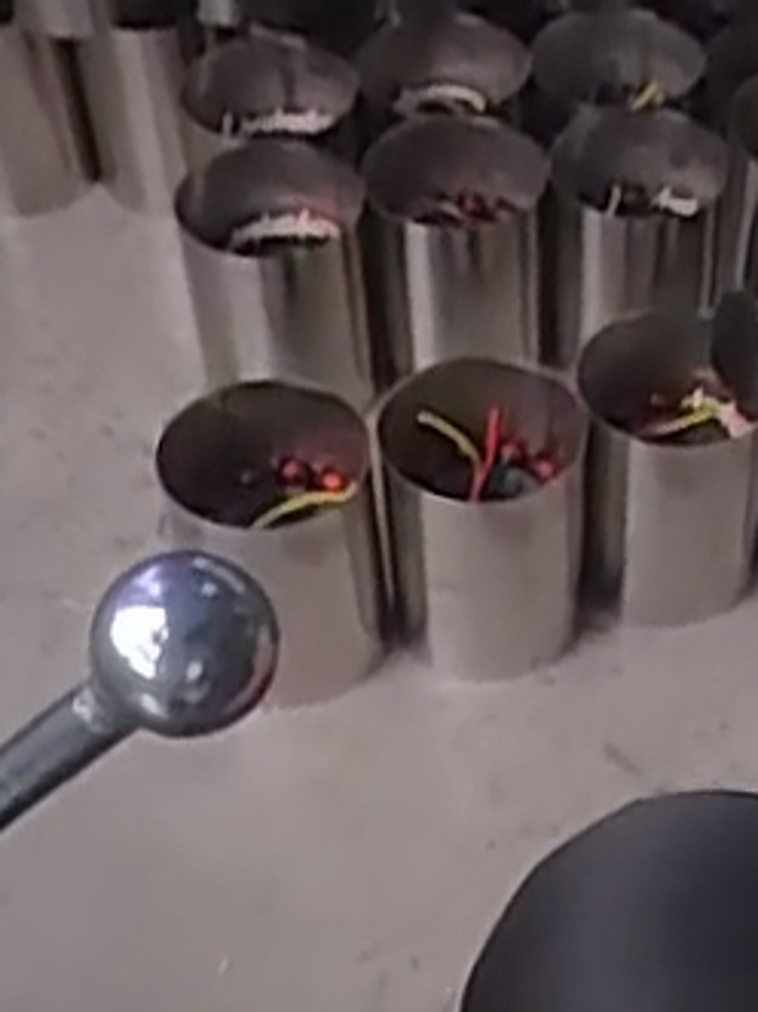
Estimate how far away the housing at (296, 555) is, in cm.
110.0
